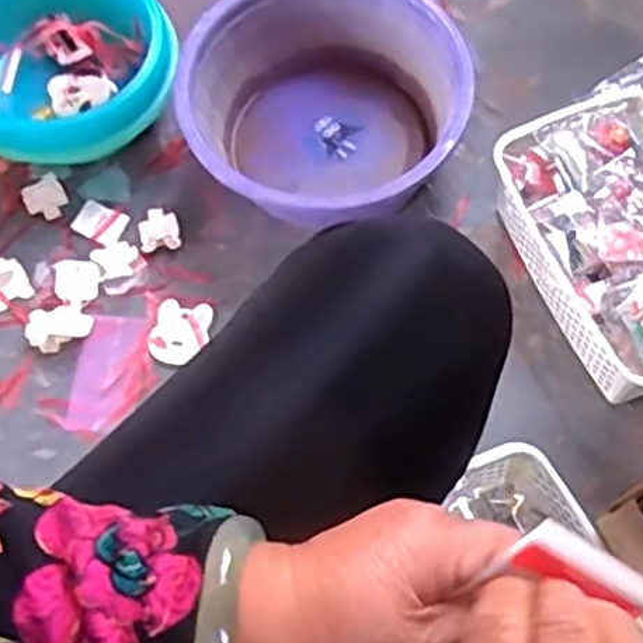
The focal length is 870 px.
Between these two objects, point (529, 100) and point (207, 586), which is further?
point (529, 100)

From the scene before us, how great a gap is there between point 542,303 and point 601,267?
11.0 cm

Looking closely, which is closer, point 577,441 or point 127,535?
point 127,535

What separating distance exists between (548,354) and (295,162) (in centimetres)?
35.6

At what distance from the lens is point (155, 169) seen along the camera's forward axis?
1012 millimetres

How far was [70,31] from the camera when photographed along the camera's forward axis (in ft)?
3.290

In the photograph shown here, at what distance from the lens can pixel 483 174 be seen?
0.957m

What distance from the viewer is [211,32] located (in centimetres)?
93.6

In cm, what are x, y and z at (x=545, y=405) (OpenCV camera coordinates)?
(22.3, 8.3, 84.4)

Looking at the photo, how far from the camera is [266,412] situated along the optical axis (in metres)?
0.425

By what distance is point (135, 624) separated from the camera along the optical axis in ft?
0.929

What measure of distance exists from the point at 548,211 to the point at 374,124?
25.5cm

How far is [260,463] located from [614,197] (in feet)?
1.785

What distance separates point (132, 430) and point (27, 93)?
2.311 feet

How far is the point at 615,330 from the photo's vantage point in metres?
0.782

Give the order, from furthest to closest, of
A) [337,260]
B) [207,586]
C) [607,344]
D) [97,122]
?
[97,122] > [607,344] > [337,260] > [207,586]

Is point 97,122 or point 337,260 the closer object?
point 337,260

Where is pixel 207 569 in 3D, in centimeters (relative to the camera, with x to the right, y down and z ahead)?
(-3.8, 8.4, 29.5)

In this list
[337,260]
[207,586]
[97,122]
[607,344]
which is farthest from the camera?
[97,122]

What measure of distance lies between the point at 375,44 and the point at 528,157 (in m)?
0.237

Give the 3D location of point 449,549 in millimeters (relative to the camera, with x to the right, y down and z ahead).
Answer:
(44, 78, 291)

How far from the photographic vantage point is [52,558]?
295 mm

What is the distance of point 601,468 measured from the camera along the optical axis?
2.692ft
